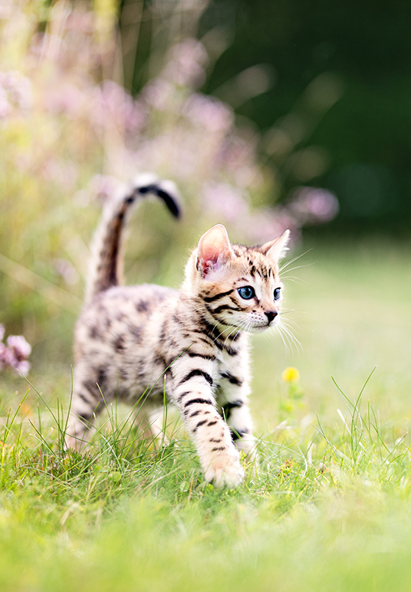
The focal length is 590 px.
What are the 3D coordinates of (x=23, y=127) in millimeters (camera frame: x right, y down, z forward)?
(-845, -781, 2740)

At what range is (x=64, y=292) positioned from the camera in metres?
2.91

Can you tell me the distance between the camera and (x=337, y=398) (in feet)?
9.06

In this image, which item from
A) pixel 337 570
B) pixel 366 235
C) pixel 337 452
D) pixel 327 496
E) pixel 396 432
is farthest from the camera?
pixel 366 235

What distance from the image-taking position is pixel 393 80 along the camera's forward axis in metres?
9.13

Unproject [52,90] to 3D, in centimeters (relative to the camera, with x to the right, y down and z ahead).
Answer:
(-79, -106, 304)

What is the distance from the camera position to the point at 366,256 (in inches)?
289

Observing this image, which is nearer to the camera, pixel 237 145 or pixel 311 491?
pixel 311 491

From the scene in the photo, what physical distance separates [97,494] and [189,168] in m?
2.70

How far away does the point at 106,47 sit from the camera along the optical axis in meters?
3.39

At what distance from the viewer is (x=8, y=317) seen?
2.81 metres

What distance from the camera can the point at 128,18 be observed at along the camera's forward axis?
18.8 ft

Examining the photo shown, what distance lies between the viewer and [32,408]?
2297 millimetres

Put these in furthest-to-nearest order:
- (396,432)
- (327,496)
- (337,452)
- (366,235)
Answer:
1. (366,235)
2. (396,432)
3. (337,452)
4. (327,496)

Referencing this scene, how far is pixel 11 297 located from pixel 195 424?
153cm

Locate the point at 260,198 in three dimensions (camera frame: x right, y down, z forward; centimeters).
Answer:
(42, -75, 453)

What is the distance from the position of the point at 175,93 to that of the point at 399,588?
127 inches

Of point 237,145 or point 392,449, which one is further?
point 237,145

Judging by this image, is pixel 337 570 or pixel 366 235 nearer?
pixel 337 570

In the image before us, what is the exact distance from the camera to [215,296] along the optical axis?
1.81 m

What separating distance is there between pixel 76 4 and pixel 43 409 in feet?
8.65

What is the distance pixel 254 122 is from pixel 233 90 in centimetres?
97

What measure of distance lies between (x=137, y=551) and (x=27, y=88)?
6.40 feet
